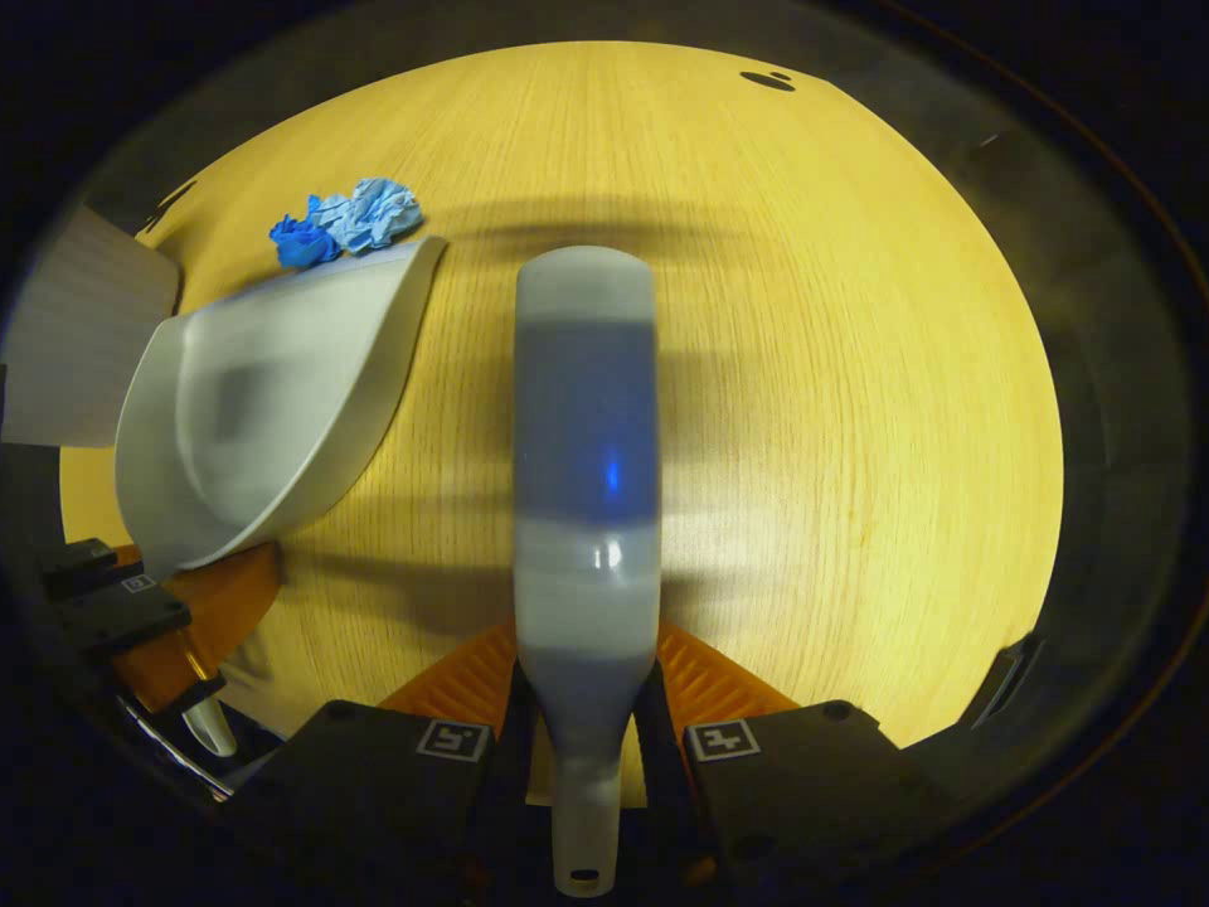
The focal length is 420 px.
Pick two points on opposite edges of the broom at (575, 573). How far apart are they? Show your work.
Actual size ≈ 3.6 cm
Edge pixels: (514, 573), (659, 573)
Size in the image = 659 − 514 = 145 px
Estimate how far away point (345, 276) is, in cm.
15.1
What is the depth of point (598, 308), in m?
0.09
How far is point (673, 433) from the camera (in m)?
0.14
